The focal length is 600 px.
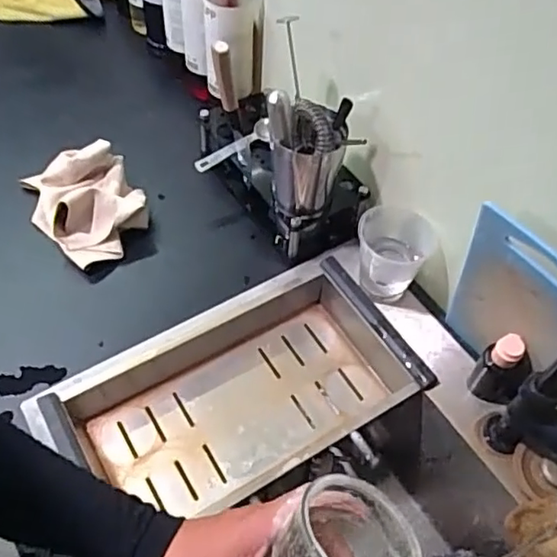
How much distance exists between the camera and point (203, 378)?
2.354 feet

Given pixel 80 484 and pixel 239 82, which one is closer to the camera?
pixel 80 484

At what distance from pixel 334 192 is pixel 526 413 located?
357mm

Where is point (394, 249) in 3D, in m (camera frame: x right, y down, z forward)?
(0.141, -0.035, 0.728)

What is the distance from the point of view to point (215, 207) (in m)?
0.82

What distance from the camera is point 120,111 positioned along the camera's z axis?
936 mm

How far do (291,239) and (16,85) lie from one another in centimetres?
57.2

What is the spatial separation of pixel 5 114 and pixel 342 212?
21.67 inches

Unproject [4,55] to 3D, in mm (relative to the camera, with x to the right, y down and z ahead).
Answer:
(-463, -377, 1026)

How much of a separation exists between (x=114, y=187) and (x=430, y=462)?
52.4 cm

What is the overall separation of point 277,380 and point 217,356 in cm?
8.2

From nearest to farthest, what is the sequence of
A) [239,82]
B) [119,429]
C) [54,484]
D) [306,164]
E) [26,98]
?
[54,484]
[119,429]
[306,164]
[239,82]
[26,98]

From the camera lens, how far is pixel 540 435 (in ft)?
1.91

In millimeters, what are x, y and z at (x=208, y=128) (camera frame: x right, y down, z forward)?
(-96, -207, 833)

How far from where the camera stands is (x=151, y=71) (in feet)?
3.26

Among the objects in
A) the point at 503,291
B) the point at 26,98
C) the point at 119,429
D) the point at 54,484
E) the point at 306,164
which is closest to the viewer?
the point at 54,484

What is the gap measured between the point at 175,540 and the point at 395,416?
0.48 meters

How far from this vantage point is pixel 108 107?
94.6 centimetres

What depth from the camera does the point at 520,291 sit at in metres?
0.56

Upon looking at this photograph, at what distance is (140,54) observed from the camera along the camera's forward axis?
1.02 meters

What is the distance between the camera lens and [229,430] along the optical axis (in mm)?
679

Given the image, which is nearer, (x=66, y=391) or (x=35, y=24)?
(x=66, y=391)

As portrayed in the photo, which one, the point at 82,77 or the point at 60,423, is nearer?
the point at 60,423
